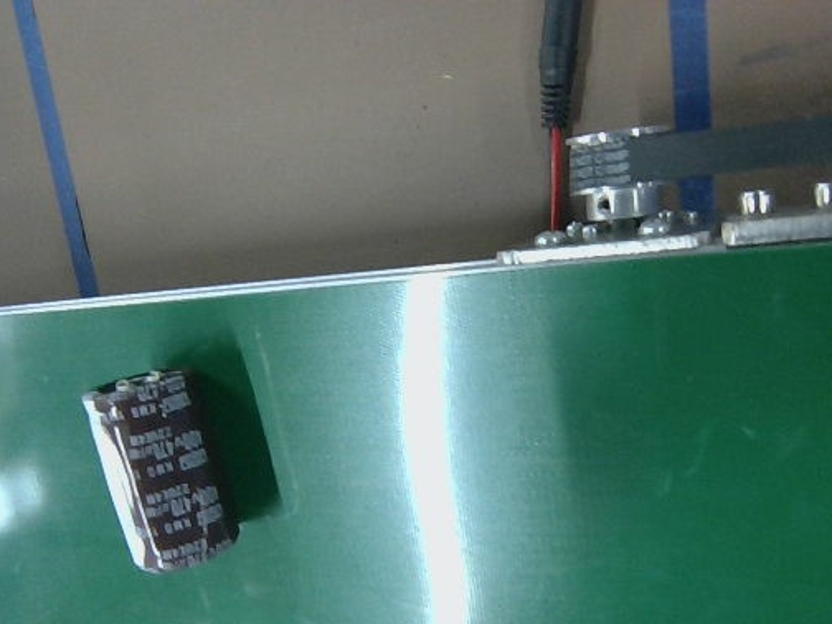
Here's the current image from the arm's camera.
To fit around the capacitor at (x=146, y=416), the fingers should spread 0.030m.
